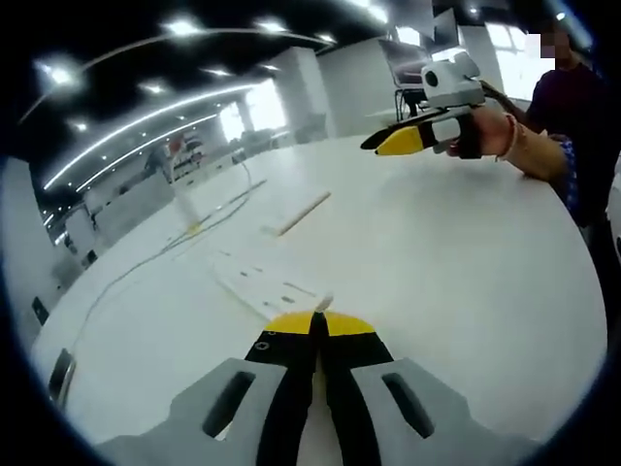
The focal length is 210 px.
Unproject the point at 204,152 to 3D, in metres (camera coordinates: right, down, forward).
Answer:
(-2.893, -1.973, 4.446)

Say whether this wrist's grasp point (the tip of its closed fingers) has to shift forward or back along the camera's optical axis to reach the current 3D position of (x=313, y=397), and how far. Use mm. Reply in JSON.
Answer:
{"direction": "back", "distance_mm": 43}

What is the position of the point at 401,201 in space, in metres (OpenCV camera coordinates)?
(0.097, -0.033, 0.225)

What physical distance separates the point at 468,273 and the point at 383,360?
0.320 ft

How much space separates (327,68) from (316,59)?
0.39m

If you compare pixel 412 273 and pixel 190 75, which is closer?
pixel 412 273

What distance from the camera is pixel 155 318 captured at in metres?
0.16

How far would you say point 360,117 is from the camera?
422.3 centimetres

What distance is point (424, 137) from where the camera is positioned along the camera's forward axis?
18.1 cm

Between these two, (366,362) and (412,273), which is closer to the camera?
(366,362)

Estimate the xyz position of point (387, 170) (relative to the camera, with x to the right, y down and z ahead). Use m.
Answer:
(0.117, -0.100, 0.324)

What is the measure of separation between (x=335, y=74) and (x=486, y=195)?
5.25 meters

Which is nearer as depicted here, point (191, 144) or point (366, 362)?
point (366, 362)

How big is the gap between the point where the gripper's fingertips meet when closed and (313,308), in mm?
12

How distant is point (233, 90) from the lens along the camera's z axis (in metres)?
4.13

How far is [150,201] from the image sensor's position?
0.78 metres

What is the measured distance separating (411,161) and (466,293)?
296 millimetres

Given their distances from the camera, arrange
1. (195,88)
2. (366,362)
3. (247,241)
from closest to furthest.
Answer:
(366,362), (247,241), (195,88)

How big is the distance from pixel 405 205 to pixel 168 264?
34.8cm

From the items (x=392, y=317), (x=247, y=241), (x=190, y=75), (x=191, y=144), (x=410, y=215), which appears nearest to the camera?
(x=392, y=317)

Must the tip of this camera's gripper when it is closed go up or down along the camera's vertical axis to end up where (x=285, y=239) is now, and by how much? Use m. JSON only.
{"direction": "up", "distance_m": 0.041}

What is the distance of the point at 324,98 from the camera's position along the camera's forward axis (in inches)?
156.58

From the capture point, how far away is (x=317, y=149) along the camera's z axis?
2.350 ft

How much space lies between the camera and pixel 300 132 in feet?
13.10

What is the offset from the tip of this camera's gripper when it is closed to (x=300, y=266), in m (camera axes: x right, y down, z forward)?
(-0.013, -0.019, 0.055)

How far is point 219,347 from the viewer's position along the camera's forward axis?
122 mm

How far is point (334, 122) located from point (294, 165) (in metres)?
4.56
